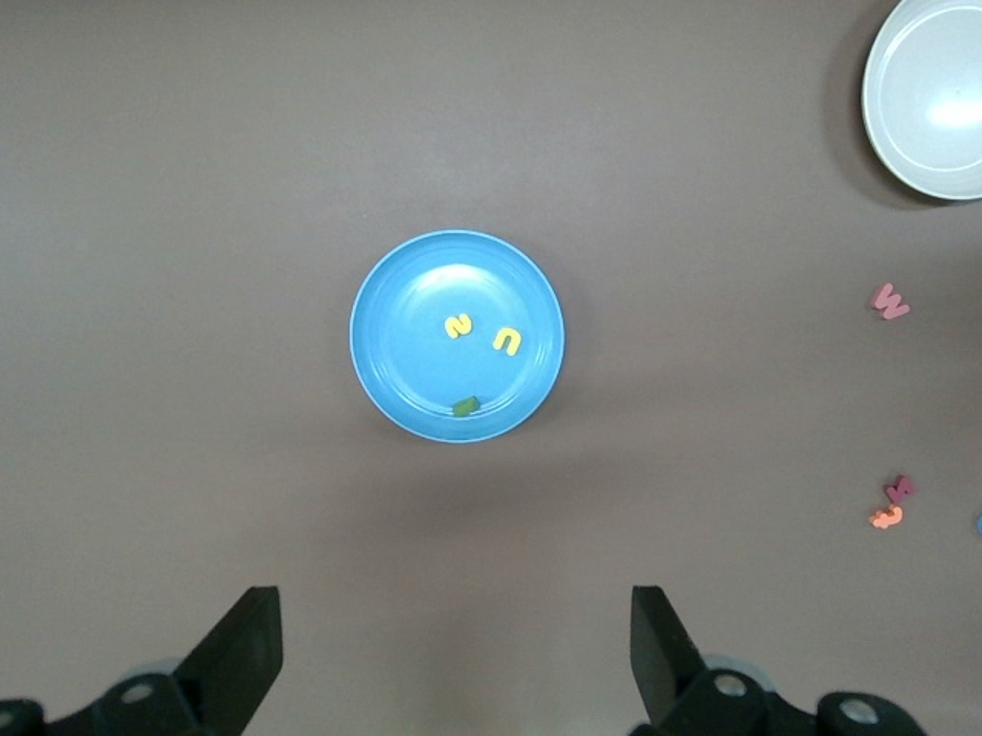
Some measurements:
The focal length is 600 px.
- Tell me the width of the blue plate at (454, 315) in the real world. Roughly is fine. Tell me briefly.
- For the blue plate at (454, 315), the width is 197mm.
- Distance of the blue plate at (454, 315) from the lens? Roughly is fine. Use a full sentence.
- Along the camera's viewing axis, the blue plate at (454, 315) is 562mm out.
